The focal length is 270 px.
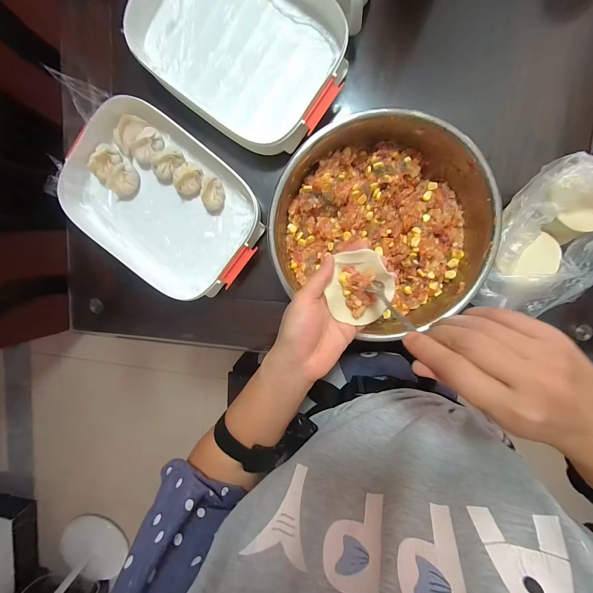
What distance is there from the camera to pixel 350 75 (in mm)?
416

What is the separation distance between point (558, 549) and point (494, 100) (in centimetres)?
51.2

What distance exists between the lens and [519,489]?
8.09 inches

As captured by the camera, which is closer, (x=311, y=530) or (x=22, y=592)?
(x=311, y=530)

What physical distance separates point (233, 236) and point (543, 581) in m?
0.456

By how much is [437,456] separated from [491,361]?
135 millimetres

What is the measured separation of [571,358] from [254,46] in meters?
0.533

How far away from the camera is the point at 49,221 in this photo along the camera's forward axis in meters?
0.647

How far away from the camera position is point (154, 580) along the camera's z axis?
0.670 feet

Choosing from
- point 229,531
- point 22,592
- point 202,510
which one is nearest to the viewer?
point 229,531

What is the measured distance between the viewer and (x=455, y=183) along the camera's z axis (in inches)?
14.00

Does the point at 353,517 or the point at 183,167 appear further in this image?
the point at 183,167

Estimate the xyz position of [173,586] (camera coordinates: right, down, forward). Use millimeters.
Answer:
(-90, 214, 200)

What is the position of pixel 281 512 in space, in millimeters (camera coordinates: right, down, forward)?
(-12, 165, 206)

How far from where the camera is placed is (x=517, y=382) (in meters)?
0.159

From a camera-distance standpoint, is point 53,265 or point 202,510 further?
point 53,265

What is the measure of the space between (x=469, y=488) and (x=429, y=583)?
0.263ft

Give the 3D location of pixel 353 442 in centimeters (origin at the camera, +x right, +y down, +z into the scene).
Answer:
(5.6, 14.5, 26.8)

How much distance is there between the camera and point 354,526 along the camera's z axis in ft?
0.649

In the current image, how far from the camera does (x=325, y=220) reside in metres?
0.387

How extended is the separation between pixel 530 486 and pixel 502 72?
0.513 metres

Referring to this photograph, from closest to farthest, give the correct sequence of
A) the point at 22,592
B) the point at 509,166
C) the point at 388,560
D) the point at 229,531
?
1. the point at 388,560
2. the point at 229,531
3. the point at 509,166
4. the point at 22,592

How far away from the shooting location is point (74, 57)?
455mm
